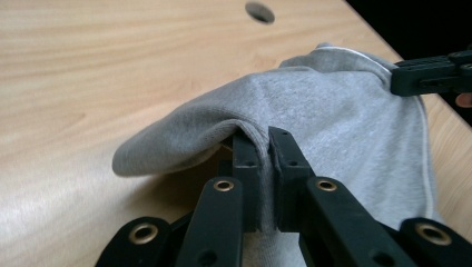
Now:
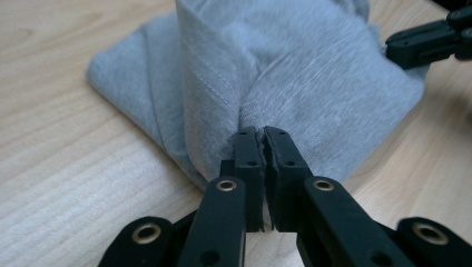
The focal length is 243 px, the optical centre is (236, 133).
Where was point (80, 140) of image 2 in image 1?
out of view
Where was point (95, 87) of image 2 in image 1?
hidden
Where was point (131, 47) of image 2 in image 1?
hidden
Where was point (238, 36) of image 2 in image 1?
hidden
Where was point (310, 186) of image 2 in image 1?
on the gripper
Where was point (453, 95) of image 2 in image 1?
out of view
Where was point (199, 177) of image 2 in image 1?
out of view
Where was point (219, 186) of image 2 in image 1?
on the gripper
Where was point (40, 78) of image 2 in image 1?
hidden
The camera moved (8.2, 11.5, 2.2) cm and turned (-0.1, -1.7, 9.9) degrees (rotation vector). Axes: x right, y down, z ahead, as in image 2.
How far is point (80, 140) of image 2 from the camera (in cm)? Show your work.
Match in image 1: out of view, so can't triangulate
Estimated depth ≈ 13.9 cm
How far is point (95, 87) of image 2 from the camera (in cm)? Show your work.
Match in image 1: hidden, so can't triangulate
Estimated depth ≈ 15.5 cm
